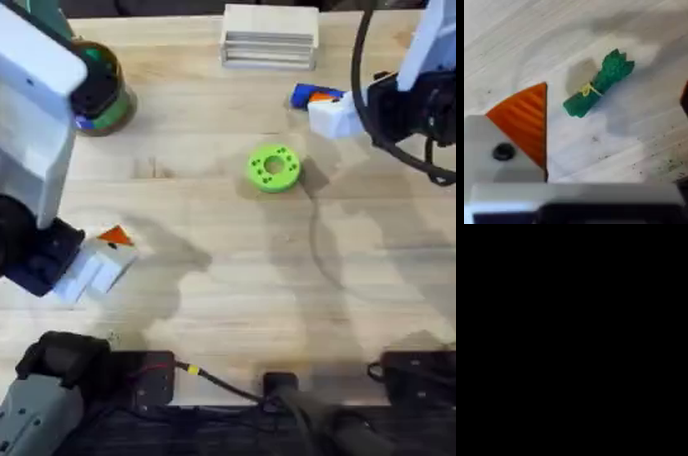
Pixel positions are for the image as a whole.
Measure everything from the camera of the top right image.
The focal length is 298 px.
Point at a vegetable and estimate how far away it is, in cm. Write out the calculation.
Position in the image: (599, 83)
Edges: (568, 113), (626, 55)
Span in pixels = sqrt((626 - 568)^2 + (113 - 55)^2) = 82 px
Actual span ≈ 9.8 cm
Distance from the camera = focal length * actual span / span in pixels = 298 * 9.8 / 82 = 35.6 cm
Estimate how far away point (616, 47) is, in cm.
36.5
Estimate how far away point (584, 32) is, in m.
0.38
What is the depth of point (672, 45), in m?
0.34
